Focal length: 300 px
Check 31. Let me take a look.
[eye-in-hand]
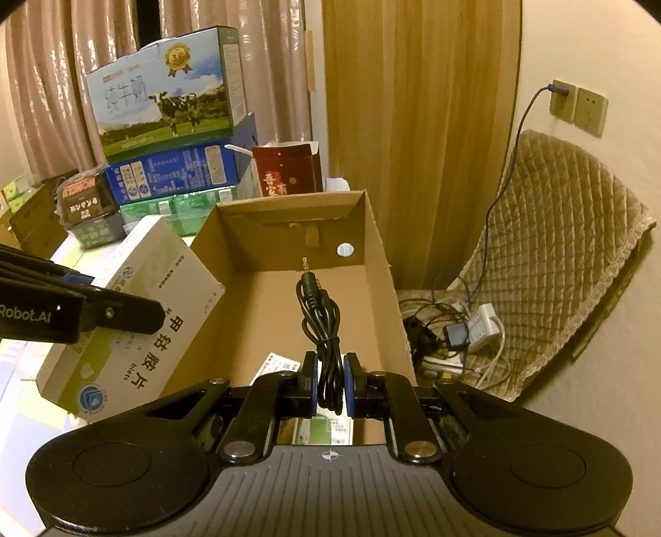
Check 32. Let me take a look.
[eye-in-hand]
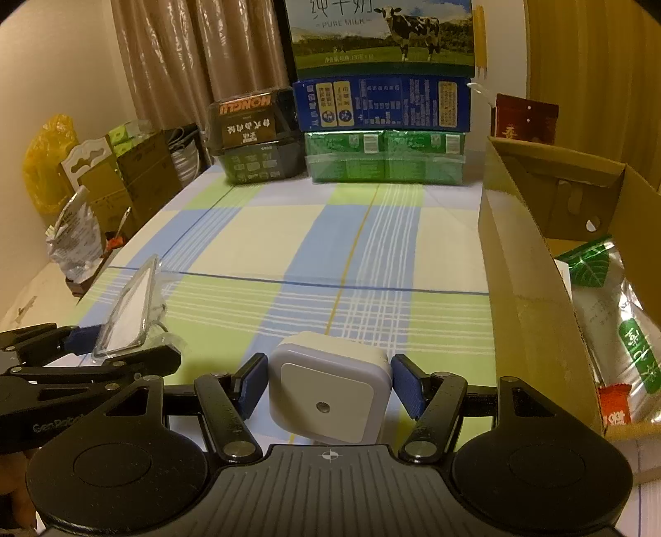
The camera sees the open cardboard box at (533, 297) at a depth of 143 millimetres.
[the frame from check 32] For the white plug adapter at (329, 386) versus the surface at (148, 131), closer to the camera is the white plug adapter at (329, 386).
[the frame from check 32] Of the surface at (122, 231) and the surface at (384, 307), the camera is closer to the surface at (384, 307).
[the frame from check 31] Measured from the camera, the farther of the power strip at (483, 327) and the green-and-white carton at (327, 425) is the power strip.
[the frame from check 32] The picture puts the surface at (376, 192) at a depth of 446 millimetres.
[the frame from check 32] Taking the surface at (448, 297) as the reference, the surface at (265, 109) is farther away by 153 millimetres.
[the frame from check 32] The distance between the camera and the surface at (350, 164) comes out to 457 millimetres.
